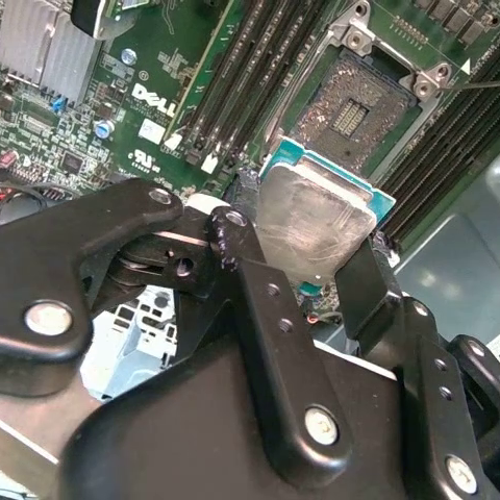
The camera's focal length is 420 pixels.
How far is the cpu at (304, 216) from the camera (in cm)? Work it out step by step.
True size ≈ 4.1 cm
Opposite edges: (259, 188), (356, 248)
Size in the image = √((356 - 259)² + (248 - 188)²) = 114 px
Depth = focal length · true size / size in the image = 420 · 4.1 / 114 = 15.1 cm
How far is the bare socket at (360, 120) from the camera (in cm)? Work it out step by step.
True size ≈ 4.7 cm
Opposite edges: (317, 92), (384, 136)
Size in the image = √((384 - 317)² + (136 - 92)²) = 80 px
Depth = focal length · true size / size in the image = 420 · 4.7 / 80 = 24.7 cm
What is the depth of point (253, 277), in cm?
8.6
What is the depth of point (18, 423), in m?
0.055
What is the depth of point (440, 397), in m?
0.082
